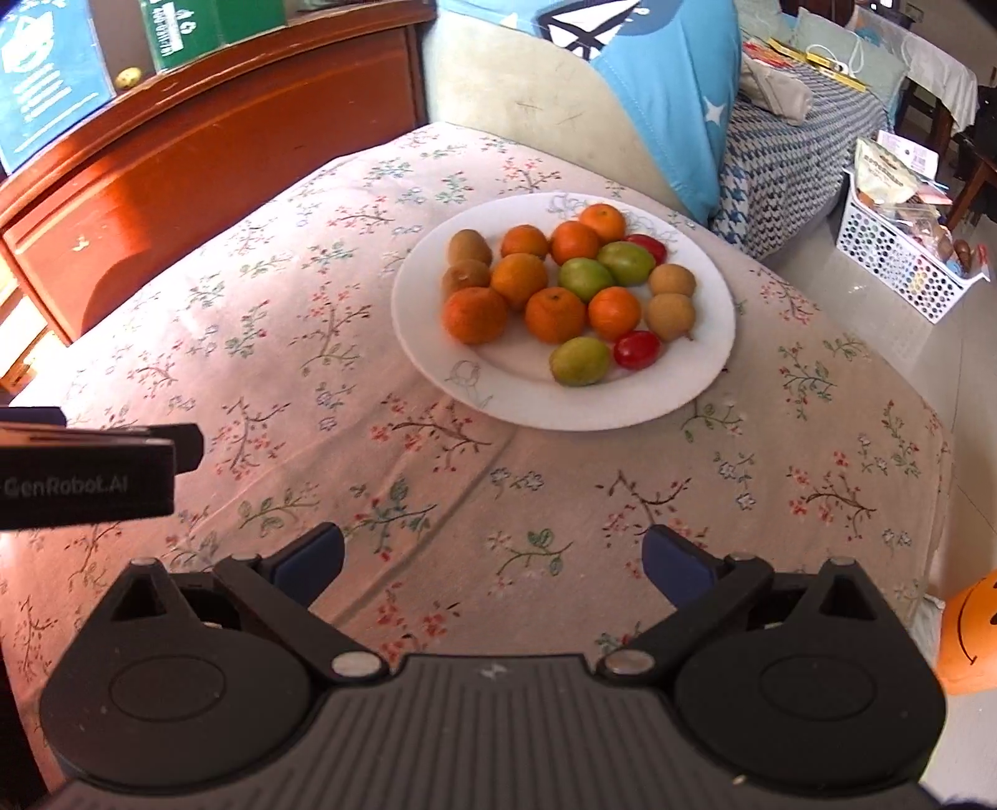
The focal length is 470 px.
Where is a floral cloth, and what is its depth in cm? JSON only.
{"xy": [490, 535], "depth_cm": 19.8}
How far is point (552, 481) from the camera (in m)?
0.212
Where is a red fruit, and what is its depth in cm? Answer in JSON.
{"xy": [648, 243], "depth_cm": 26.8}
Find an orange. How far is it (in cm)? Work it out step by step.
Pixel: (555, 313)
Edge pixels: (524, 315), (585, 315)
Apparent span = 585 - 524 = 61 px
Real span ≈ 3.2 cm
Depth = focal length * real span / apparent span = 470 * 3.2 / 61 = 24.7 cm
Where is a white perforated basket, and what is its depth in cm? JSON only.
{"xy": [870, 240], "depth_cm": 76.2}
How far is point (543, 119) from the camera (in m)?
0.352
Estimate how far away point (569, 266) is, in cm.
25.0
